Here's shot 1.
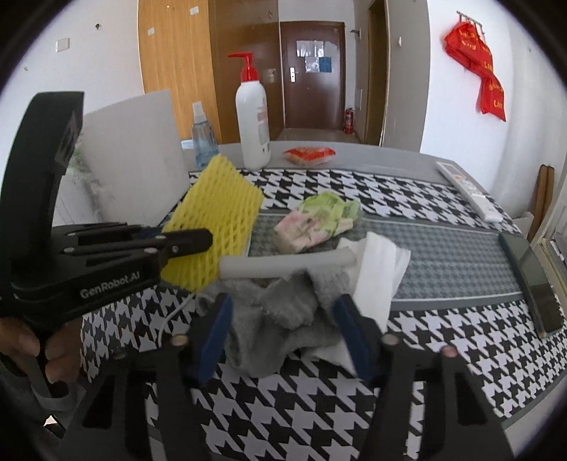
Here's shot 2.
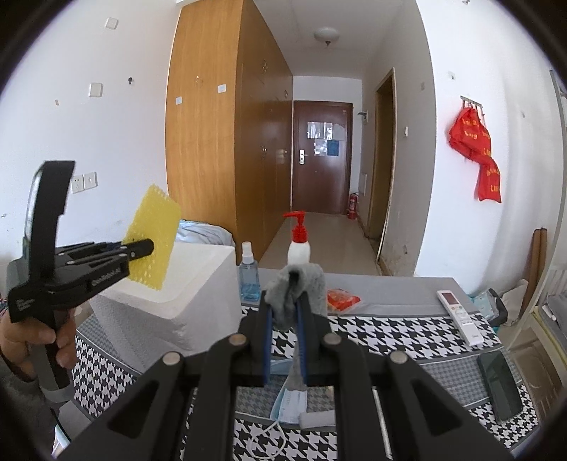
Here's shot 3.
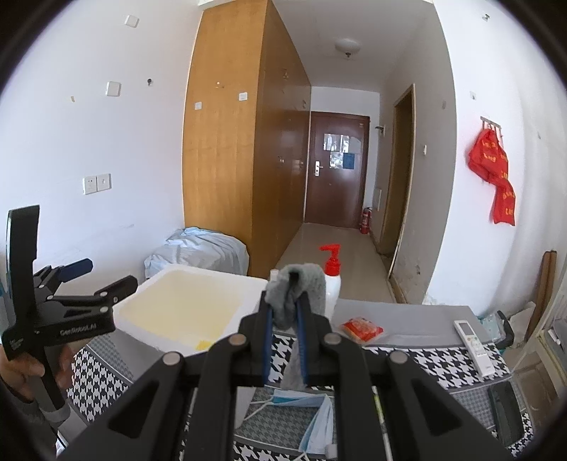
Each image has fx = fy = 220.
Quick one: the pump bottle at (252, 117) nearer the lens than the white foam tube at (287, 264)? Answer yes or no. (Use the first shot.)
no
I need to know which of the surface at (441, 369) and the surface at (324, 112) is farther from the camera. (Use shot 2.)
surface at (324, 112)
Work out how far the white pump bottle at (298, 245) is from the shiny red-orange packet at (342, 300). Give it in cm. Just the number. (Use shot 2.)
15.0
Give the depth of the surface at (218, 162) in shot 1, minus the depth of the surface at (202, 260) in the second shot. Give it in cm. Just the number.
-15.0
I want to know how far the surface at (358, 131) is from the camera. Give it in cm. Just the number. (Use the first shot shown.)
269.9
